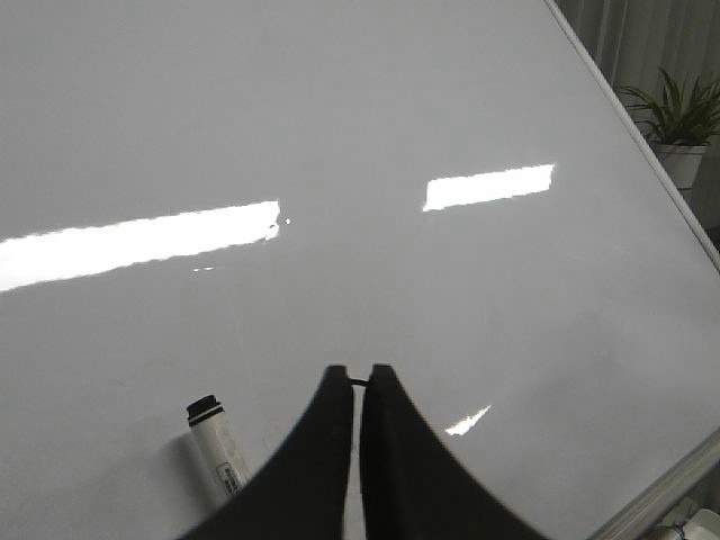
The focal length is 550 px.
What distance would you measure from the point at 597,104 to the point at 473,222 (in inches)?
12.03

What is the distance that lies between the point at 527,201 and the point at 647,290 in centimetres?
14.8

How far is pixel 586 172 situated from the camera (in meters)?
0.560

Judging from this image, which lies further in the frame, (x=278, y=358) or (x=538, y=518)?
(x=538, y=518)

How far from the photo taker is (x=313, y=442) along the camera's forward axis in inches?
3.22

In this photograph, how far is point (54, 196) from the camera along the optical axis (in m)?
0.284

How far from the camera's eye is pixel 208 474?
26.4cm

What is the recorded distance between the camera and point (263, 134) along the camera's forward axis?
36.9cm

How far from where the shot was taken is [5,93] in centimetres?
29.6

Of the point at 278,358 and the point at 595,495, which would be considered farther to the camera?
the point at 595,495

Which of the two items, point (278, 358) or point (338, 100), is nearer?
point (278, 358)

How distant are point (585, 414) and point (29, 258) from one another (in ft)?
1.203

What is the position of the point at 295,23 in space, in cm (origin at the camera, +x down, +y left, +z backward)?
(-17.6, 5.1, -43.7)

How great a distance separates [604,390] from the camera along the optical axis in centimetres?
42.6

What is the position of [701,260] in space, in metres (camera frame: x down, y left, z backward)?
(0.013, -0.361, -0.593)

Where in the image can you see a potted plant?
[675,119]

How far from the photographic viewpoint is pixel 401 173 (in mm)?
420

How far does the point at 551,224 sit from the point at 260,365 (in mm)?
305
